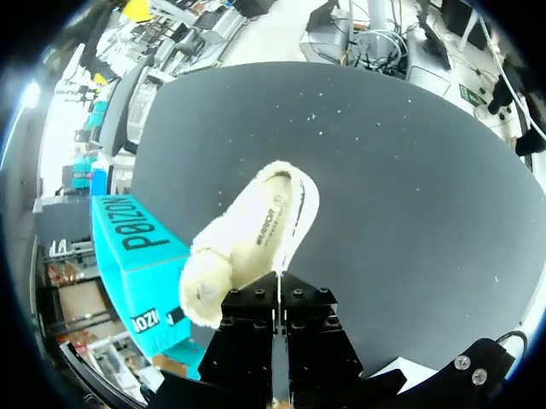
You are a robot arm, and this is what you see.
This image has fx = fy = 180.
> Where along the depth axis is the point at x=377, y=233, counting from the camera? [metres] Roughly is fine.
0.19 metres.
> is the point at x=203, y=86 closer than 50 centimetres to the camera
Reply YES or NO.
YES
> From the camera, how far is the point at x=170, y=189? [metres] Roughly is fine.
0.35 metres or so.
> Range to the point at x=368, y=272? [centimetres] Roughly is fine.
Roughly 19 centimetres.
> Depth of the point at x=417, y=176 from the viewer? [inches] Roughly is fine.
It's 6 inches away.
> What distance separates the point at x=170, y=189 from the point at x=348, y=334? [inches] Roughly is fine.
Roughly 17 inches in a straight line.
